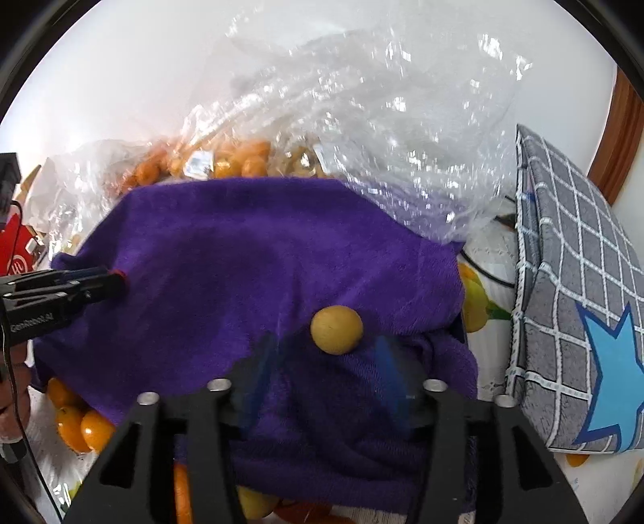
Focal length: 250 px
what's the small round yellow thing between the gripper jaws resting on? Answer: a purple cloth
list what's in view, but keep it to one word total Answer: cloth
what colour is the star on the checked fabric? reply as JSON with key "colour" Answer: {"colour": "blue"}
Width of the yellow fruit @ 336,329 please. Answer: about 2.8 cm
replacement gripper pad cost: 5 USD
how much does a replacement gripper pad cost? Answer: 5 USD
